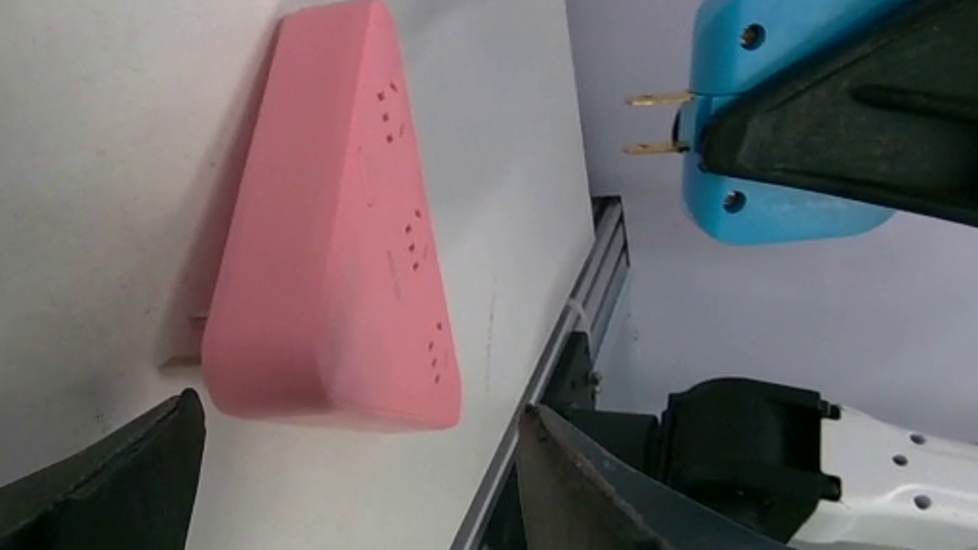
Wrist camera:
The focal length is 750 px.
With pixel rows counted downward from the top edge, which has the smaller row number, the pink socket block near column 329, row 323 or the blue plug near column 759, row 25? Format: JSON -> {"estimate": "the blue plug"}
If the goal is to get the pink socket block near column 329, row 323 nearer the photo's vertical midline, should I tap its right or left side? Format: JSON -> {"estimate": "left"}
If this photo were placed immediately to the left of another photo, would the blue plug near column 759, row 25 be closer to the join than to this photo's outer edge? Format: JSON -> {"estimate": "yes"}
To keep a tool well away from the pink socket block near column 329, row 323, on which side of the blue plug near column 759, row 25 should it wait, left or right in the image? Format: JSON -> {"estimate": "right"}
